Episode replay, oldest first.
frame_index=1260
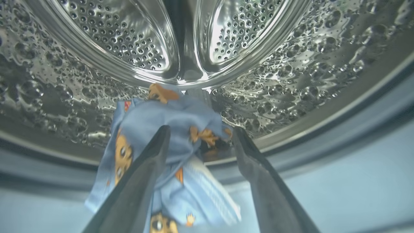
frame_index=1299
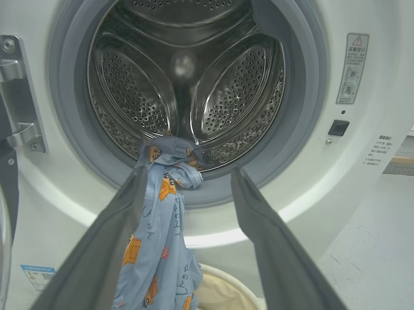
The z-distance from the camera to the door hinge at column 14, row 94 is 20.6 centimetres.
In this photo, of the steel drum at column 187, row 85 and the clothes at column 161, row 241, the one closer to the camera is the clothes.
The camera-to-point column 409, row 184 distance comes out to 111.6 centimetres.
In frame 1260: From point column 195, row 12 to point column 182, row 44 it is 5.8 centimetres.
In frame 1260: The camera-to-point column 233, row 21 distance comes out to 27.0 centimetres.
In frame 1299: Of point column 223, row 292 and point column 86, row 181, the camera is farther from point column 223, row 292.
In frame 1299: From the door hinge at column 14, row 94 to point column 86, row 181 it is 13.4 centimetres.
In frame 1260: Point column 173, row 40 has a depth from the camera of 28.3 centimetres.
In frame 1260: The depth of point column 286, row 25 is 25.7 centimetres.
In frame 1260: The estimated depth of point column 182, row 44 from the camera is 28.6 centimetres.
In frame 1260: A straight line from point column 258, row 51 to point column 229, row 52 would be 5.3 centimetres long.
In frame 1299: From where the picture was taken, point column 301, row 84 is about 24.9 centimetres away.
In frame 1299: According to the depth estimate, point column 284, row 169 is 31.3 centimetres from the camera.
